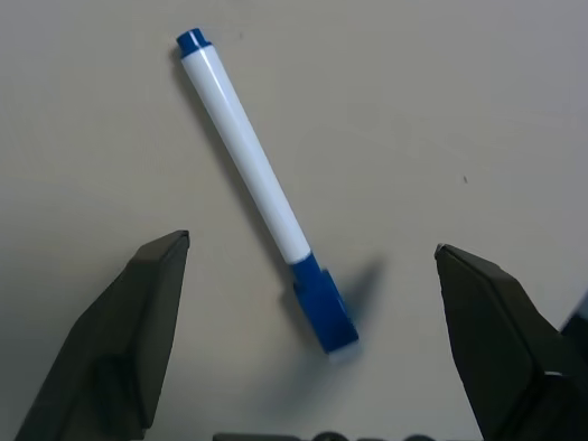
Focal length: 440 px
The photo places the beige matte table near (454, 95) at a depth of 6.1 inches.
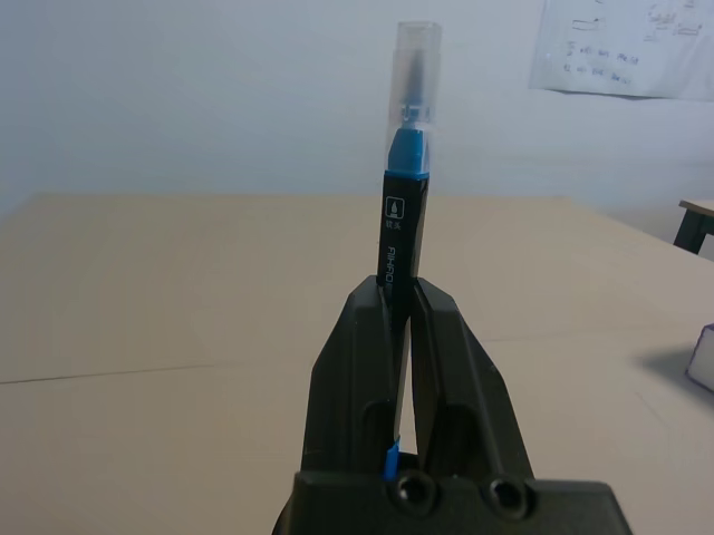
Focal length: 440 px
The photo places pixel (28, 389) at a depth of 13.7 inches.
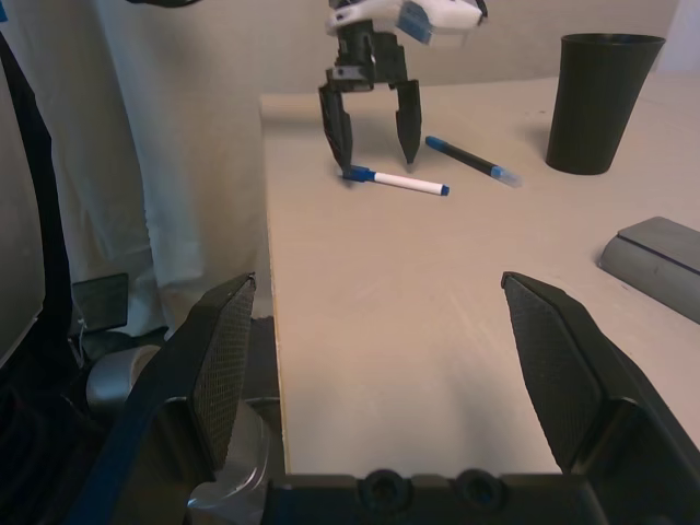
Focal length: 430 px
The photo places the pen near (471, 159) at a depth of 17.8 inches.
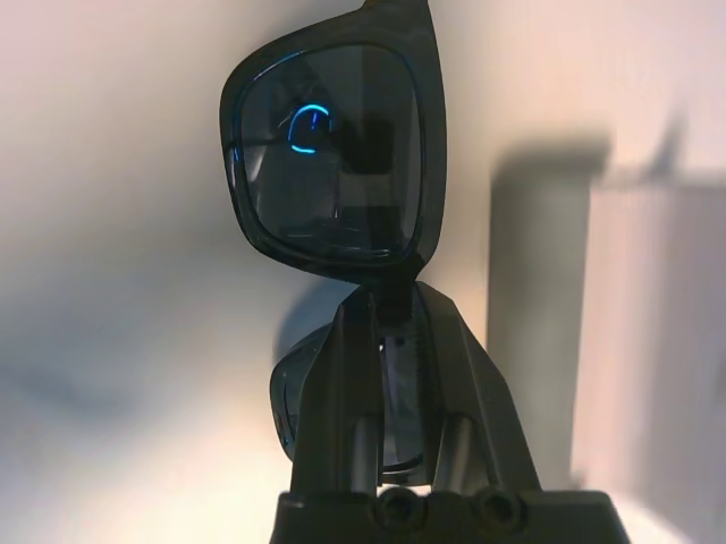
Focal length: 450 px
The photo places pixel (186, 469) at a depth of 6.1 inches.
